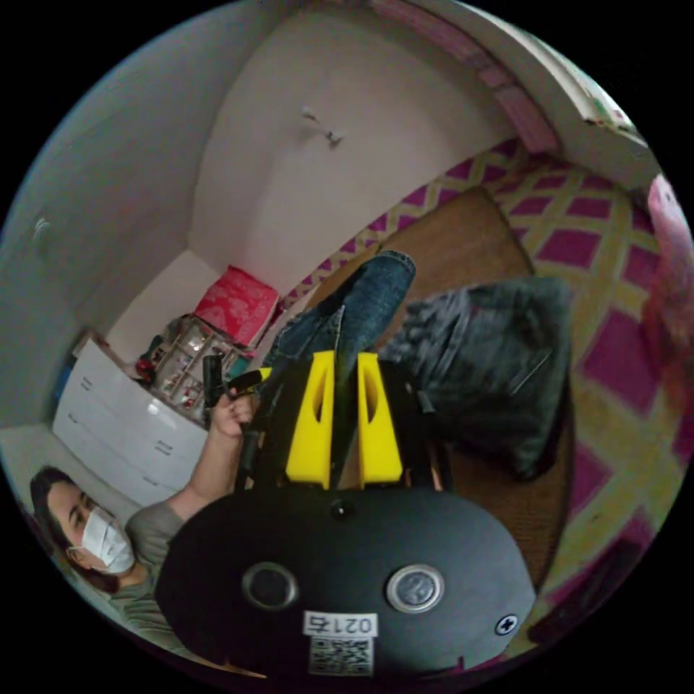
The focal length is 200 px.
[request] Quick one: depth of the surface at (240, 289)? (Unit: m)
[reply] Approximately 2.858 m
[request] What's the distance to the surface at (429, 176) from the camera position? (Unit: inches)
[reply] Approximately 45.2 in
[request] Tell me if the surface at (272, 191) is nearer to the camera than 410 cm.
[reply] Yes
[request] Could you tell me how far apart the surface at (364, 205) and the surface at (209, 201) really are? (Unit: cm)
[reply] Approximately 210.5 cm
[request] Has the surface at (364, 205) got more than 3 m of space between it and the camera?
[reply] No
